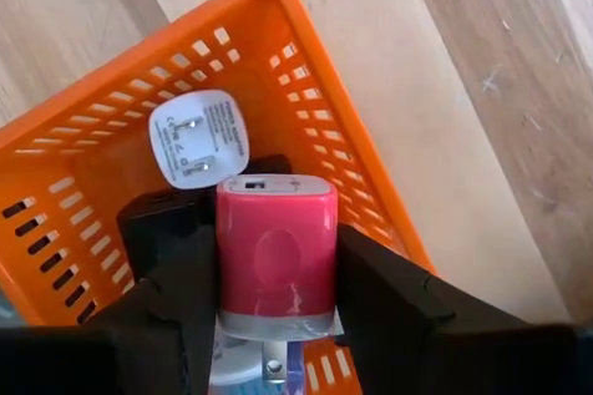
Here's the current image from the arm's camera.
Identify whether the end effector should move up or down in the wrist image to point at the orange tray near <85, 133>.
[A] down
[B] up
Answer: B
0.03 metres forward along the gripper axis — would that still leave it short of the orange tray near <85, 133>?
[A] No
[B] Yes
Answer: B
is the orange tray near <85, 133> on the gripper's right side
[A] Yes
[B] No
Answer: B
